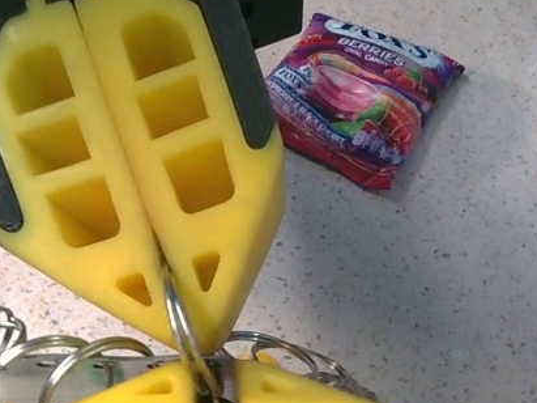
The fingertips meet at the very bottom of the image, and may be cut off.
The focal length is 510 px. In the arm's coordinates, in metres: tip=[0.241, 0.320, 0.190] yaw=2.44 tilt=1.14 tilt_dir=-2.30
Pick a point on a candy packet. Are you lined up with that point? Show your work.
Candy packet: at (354, 92)
Going straight down, the gripper lands at: (217, 386)
Error right in the image ~ 0.111 m
Error up in the image ~ 0.260 m
Image right, in the arm's axes = (cos(yaw), sin(yaw)) = (cos(2.44), sin(2.44)) = (-0.764, 0.645)
Image up, in the arm's axes = (-sin(yaw), cos(yaw)) = (-0.645, -0.764)
Move = error right * image right + error up * image up = 0.111 * (-0.764, 0.645) + 0.260 * (-0.645, -0.764) = (-0.253, -0.127) m
Target = tip + move = (0.241, 0.320) + (-0.253, -0.127) = (-0.012, 0.193) m
Distance to move = sqrt((-0.253)**2 + (-0.127)**2) = 0.283 m
Lined up (within 0.02 m)? 0.283 >= 0.02, so no
